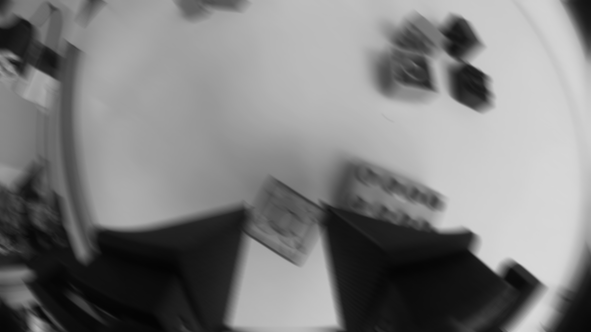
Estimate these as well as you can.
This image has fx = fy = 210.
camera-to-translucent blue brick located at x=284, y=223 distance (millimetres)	89
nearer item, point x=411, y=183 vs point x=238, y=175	point x=411, y=183
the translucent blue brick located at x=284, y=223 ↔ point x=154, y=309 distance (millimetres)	70
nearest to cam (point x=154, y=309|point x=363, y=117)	point x=154, y=309
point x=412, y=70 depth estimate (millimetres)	118
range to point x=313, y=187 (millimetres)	128
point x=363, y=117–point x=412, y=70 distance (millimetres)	50
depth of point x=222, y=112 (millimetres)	141
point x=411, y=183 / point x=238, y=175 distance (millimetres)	106
